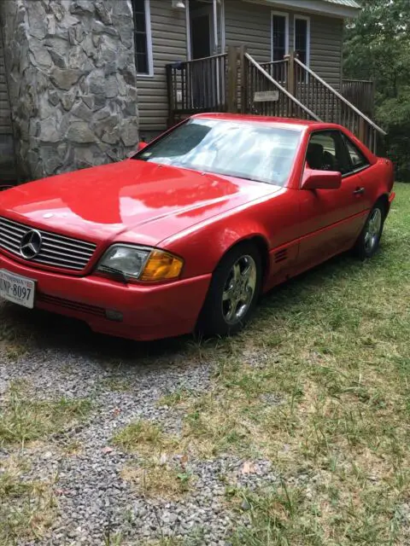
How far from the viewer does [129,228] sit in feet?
10.6

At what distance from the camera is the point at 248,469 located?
238 centimetres

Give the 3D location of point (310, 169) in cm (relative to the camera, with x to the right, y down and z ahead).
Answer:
(87, -86, 452)

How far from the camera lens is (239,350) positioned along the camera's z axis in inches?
141

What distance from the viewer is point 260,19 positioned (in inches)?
580

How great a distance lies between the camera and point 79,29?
26.6ft

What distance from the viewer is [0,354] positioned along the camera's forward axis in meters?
3.37

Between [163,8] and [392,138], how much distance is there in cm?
1154

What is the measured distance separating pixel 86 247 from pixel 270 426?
4.72 feet

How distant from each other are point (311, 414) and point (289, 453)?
0.38m

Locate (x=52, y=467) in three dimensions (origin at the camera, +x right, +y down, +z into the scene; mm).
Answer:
(-659, 840, 2365)

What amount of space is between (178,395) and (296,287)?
2202 millimetres

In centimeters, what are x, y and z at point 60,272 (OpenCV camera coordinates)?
(-85, 0, 321)

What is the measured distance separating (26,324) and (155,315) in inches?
43.4

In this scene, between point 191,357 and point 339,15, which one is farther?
point 339,15

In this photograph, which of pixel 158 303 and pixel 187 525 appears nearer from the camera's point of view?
pixel 187 525

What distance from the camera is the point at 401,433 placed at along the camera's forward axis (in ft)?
8.82

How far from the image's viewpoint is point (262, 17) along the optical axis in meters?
14.8

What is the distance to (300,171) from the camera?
4.36 m

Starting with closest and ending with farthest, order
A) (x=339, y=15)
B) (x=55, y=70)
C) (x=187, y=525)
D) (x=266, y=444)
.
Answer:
(x=187, y=525)
(x=266, y=444)
(x=55, y=70)
(x=339, y=15)

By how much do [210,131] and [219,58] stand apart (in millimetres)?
7182

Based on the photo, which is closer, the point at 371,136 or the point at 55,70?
the point at 55,70

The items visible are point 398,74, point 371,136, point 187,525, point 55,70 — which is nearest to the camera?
point 187,525
